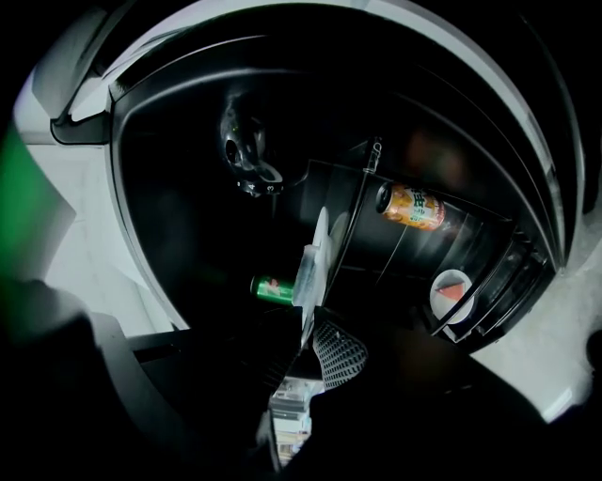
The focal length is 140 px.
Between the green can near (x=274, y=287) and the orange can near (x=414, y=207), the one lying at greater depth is the green can.
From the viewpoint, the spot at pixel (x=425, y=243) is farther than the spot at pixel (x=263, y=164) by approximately 0.233 m.
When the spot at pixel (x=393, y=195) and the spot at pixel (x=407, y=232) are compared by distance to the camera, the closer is the spot at pixel (x=393, y=195).
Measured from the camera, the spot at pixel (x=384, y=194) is 0.204 m away.
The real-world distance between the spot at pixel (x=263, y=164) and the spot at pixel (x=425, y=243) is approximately 0.417 m.
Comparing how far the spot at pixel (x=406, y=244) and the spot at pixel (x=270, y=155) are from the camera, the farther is the spot at pixel (x=406, y=244).
